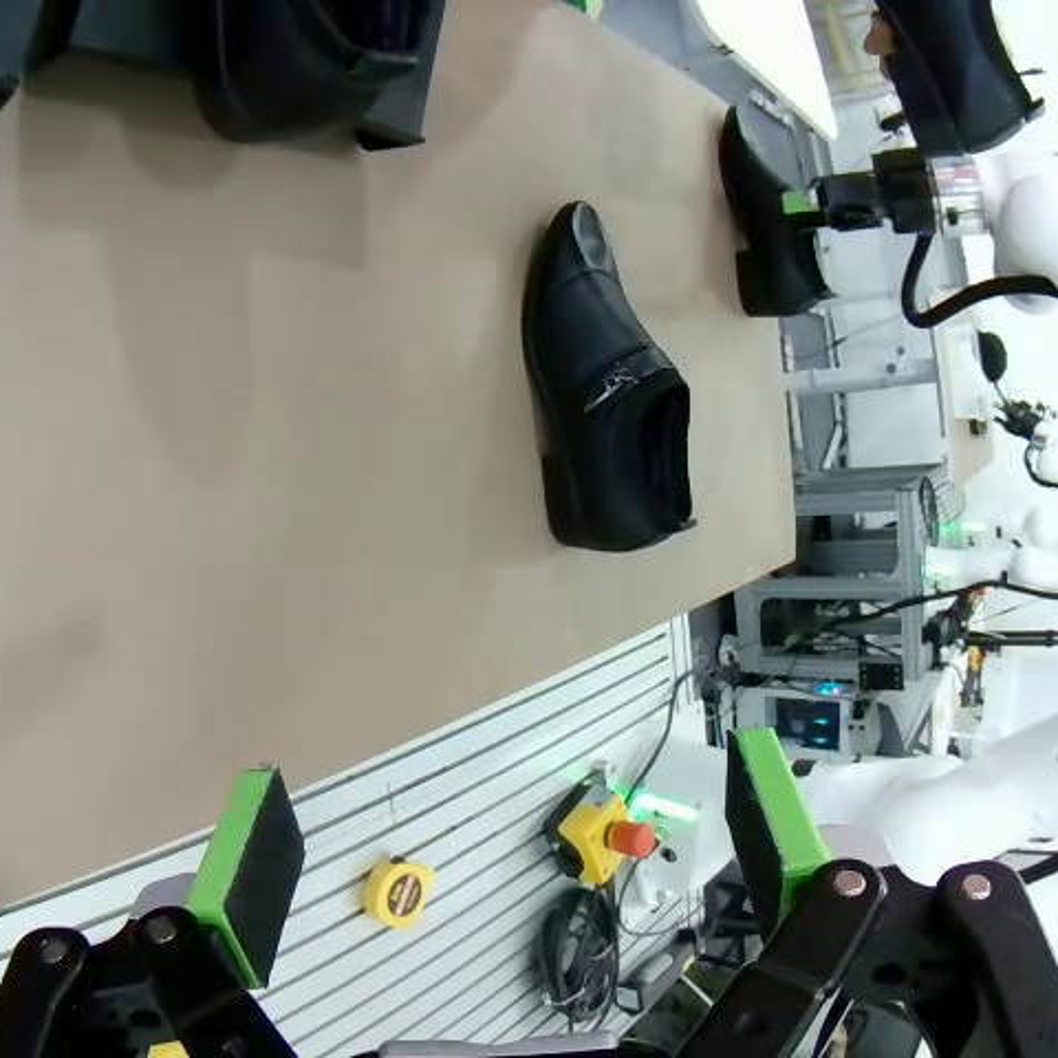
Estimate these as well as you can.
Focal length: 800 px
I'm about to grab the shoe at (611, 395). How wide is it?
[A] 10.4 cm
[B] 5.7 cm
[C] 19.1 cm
[A] 10.4 cm
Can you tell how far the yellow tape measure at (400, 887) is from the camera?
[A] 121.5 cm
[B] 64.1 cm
[B] 64.1 cm
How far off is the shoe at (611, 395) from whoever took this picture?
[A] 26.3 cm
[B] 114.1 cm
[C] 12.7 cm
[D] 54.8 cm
[D] 54.8 cm
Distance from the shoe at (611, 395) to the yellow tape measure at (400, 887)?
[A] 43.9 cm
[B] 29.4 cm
[A] 43.9 cm
